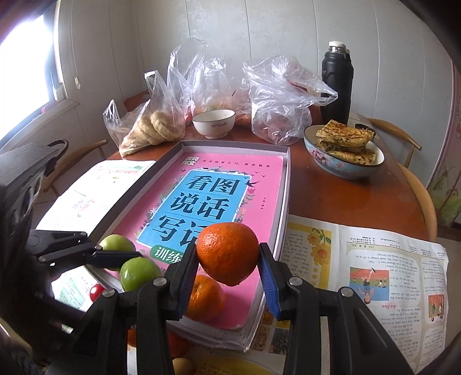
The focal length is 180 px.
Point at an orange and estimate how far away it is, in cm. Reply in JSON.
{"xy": [228, 250], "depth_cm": 10.0}
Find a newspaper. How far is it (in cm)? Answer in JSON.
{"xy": [341, 261], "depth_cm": 16.9}
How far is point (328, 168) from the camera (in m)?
0.285
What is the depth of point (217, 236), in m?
0.106
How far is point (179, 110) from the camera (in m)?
0.421
